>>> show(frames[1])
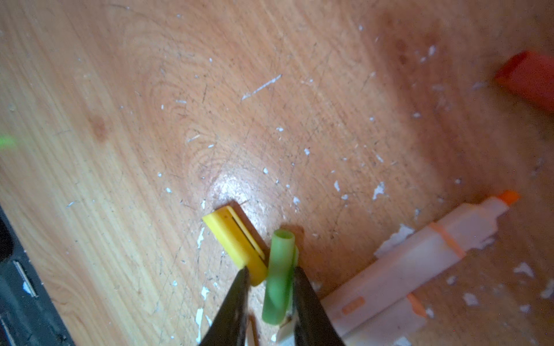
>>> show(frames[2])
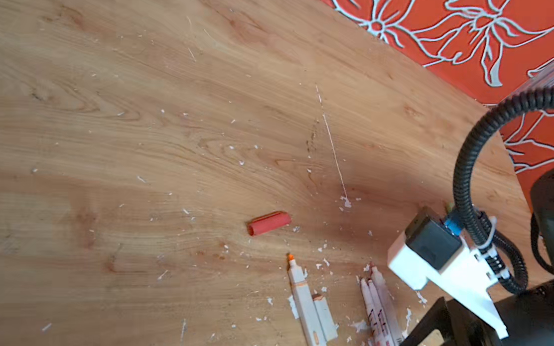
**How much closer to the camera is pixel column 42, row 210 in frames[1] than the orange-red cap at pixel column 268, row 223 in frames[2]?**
18.5 cm

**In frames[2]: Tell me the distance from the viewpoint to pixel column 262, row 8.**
approximately 49.9 cm

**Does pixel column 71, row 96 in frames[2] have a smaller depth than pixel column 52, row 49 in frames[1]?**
no

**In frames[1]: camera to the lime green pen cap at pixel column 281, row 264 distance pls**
approximately 9.1 cm

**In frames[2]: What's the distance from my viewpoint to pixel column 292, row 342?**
approximately 28.5 cm

